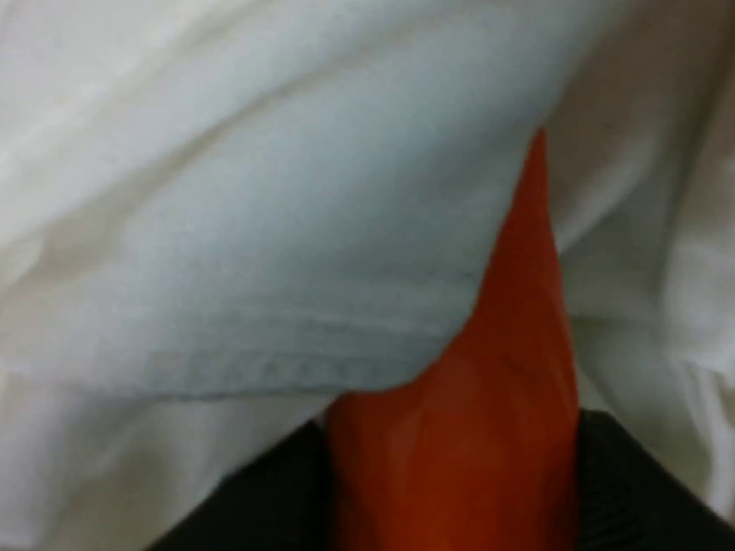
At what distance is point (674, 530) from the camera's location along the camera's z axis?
80 mm

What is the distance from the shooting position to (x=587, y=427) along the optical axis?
10.6 cm

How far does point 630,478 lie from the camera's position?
0.297ft

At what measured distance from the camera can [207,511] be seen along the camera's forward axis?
0.087m

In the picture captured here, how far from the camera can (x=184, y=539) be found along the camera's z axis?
0.082 m

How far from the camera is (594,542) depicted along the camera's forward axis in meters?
0.096

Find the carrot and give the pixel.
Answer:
(479,437)

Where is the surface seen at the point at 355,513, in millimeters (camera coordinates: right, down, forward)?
(-1, 30, 99)

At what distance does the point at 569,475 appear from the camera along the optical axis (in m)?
0.100

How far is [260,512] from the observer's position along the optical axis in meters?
0.087

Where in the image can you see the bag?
(222, 216)
